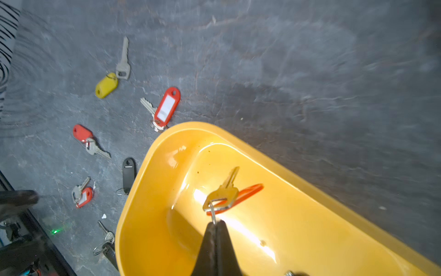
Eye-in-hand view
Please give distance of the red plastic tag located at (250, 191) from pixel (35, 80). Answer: Estimated: 43.6 cm.
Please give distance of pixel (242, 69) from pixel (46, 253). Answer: Estimated: 45.6 cm.
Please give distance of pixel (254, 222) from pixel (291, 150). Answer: Estimated: 7.8 cm.
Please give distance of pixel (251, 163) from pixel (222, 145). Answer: Estimated: 3.5 cm.
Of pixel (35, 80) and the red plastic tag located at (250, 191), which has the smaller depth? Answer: Closer: the red plastic tag located at (250, 191)
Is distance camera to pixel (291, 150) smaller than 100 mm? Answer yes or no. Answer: No.
